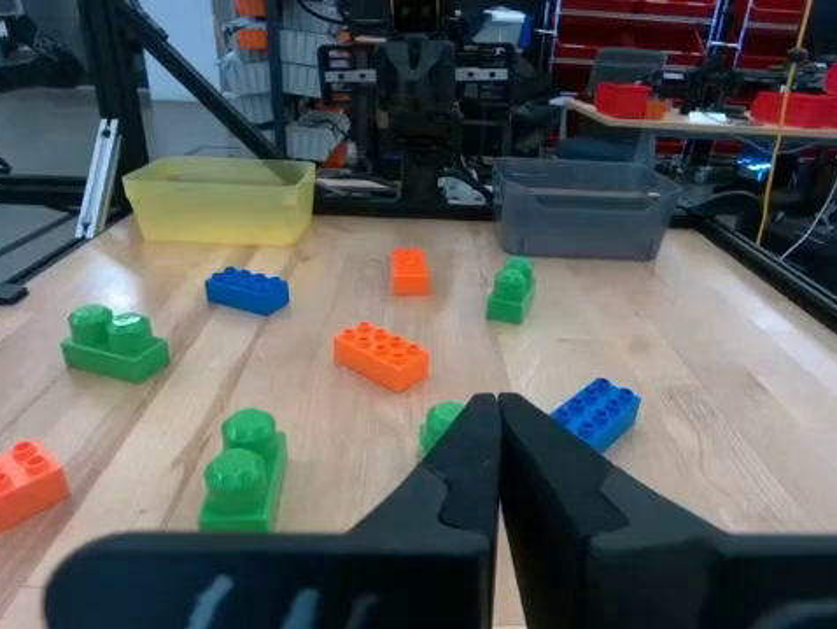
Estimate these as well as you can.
Prompt: Once the picture is given a quarter turn to the left, is the green block at pixel (114, 349) positioned lower or higher than the blue block at pixel (597, 414)?
Response: Lower.

Prompt: To set a cup at the far right of the pair in the image, next to which object should it go, the green block at pixel (114, 349) or the blue block at pixel (597, 414)?
Response: The blue block.

